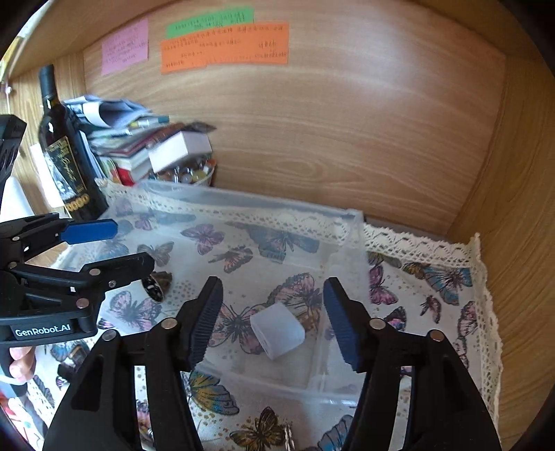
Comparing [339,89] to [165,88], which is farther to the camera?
[165,88]

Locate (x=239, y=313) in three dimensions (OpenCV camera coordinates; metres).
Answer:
(-0.031, 0.077, 0.187)

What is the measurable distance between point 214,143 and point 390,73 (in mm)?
277

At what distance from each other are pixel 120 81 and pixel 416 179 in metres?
0.55

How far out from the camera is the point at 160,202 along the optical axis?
266 mm

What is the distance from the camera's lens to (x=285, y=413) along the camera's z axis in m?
0.12

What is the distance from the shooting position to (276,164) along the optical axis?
0.31 meters

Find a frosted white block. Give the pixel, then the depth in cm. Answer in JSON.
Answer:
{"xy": [278, 330], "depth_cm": 14.6}

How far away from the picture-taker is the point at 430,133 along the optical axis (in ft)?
0.68

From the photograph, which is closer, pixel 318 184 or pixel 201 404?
pixel 201 404

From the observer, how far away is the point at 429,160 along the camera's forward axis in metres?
0.23

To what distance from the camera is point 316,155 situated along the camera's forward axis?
0.29 m

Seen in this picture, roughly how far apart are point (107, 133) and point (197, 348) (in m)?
0.34

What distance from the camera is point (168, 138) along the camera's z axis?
0.25 m

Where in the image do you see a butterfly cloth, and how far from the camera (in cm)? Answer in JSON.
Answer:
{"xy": [434, 278], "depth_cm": 21.4}

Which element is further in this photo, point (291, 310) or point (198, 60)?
point (198, 60)

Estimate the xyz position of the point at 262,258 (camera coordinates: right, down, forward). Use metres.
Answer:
(-0.012, 0.032, 0.238)

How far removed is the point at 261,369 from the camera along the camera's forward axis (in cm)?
14.9

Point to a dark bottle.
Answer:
(66, 149)

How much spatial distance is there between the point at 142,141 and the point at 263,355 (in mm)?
310
